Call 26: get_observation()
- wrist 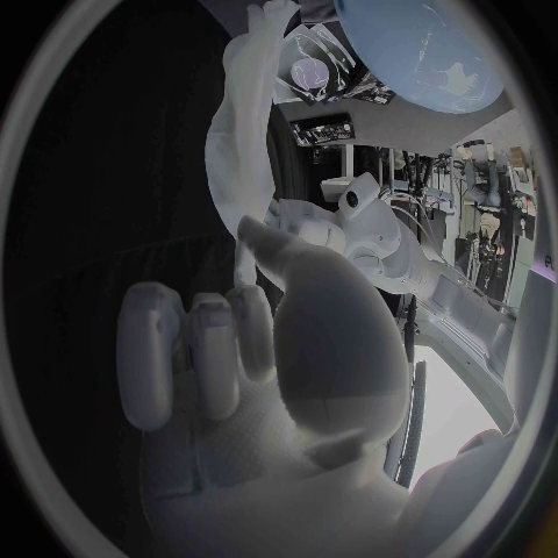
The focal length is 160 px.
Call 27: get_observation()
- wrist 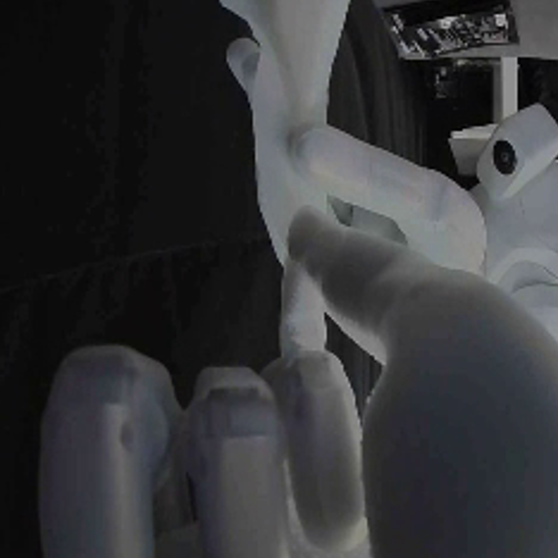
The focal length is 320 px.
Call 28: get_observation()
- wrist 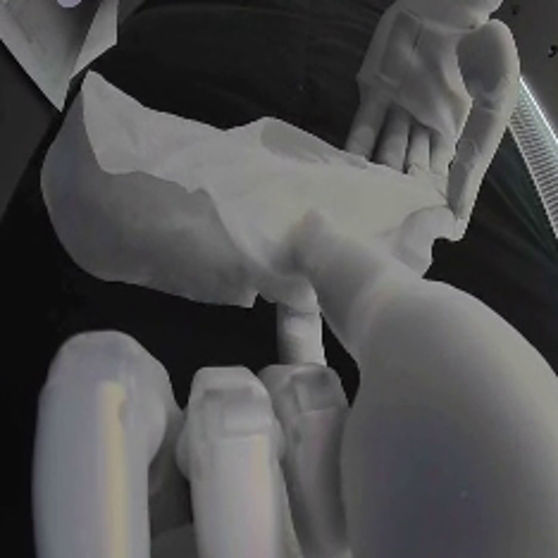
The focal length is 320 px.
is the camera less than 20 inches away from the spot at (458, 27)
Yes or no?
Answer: Yes.
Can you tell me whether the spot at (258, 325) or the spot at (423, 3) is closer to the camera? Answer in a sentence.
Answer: From the camera's viewpoint, the closer of the spot at (258, 325) and the spot at (423, 3) is the spot at (423, 3).
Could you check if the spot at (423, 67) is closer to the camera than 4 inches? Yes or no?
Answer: No.
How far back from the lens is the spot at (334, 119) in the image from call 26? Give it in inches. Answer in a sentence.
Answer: The spot at (334, 119) in the image from call 26 has a depth from the camera of 13.8 inches.
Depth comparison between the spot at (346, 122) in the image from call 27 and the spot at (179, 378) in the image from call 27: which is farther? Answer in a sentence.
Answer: From the camera's viewpoint, the farther of the spot at (346, 122) in the image from call 27 and the spot at (179, 378) in the image from call 27 is the spot at (346, 122) in the image from call 27.
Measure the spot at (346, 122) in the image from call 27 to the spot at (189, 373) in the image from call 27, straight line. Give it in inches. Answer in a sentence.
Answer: Taking depth into account, the spot at (346, 122) in the image from call 27 and the spot at (189, 373) in the image from call 27 are 32.8 inches apart.
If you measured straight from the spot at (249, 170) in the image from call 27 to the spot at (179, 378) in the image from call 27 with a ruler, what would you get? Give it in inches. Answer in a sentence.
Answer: Going straight from the spot at (249, 170) in the image from call 27 to the spot at (179, 378) in the image from call 27 covers 13.9 inches.
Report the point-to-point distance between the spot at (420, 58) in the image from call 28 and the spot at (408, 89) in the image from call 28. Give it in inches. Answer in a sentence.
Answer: The actual distance between the spot at (420, 58) in the image from call 28 and the spot at (408, 89) in the image from call 28 is close to 0.7 inches.
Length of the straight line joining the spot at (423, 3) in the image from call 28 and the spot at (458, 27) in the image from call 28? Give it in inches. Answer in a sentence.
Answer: The vector from the spot at (423, 3) in the image from call 28 to the spot at (458, 27) in the image from call 28 has a length of 1.1 inches.
